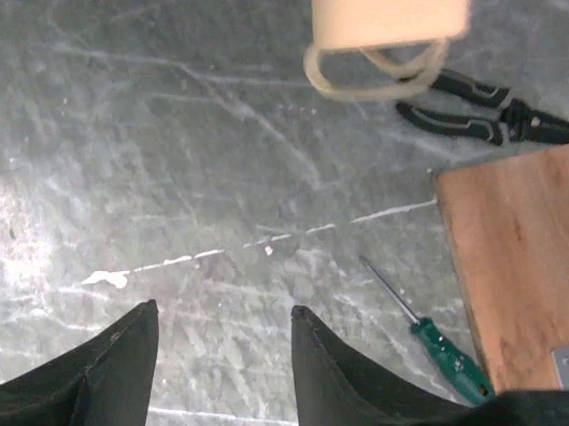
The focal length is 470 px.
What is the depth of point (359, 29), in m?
0.157
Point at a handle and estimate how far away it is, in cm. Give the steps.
Location: (436, 123)
Opposite edges: (399, 113), (504, 135)
Size in the image = sqrt((504 - 399)^2 + (135 - 113)^2) = 107 px
Physical size ≈ 9.7 cm
Distance from the camera = focal length * physical size / size in the image = 470 * 9.7 / 107 = 42.6 cm
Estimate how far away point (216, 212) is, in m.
0.391
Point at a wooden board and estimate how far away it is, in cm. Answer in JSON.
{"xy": [566, 219], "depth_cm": 41.2}
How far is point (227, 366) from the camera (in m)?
0.383
